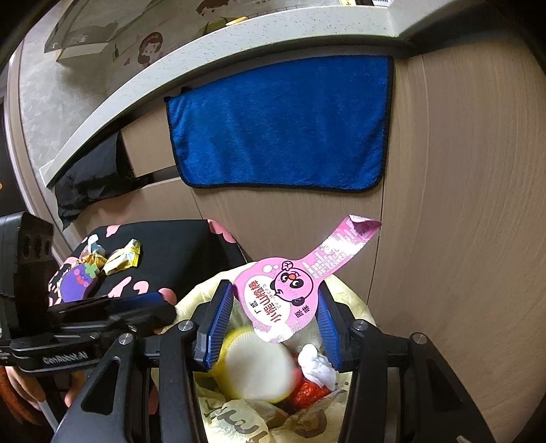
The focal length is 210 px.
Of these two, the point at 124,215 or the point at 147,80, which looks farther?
the point at 124,215

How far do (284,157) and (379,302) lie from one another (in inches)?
16.30

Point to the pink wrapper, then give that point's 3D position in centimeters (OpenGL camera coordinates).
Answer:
(284, 297), at (0.6, -3.5, -10.9)

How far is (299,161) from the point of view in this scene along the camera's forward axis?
1.034 ft

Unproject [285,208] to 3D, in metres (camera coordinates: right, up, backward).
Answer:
(0.024, 0.042, -0.378)

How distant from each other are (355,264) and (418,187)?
21.4 cm

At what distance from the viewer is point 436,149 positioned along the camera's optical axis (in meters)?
0.18

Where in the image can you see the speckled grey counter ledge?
(212,48)

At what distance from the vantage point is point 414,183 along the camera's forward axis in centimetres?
26.8

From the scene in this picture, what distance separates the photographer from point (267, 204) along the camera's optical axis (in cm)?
38.3

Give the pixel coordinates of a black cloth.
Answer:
(89, 181)

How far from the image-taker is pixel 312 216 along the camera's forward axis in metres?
0.37

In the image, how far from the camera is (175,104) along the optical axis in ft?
0.96

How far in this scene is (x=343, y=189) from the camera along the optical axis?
0.33m

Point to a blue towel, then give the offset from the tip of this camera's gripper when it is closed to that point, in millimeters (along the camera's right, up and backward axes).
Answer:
(280, 126), offset (12, 194, -159)

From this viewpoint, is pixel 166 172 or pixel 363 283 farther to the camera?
pixel 363 283

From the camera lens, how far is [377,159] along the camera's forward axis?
280 mm

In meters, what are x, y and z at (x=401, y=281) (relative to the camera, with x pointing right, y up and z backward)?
(0.258, -0.099, -0.355)

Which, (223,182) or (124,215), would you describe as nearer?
(223,182)

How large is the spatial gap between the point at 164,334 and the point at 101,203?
69.4 centimetres
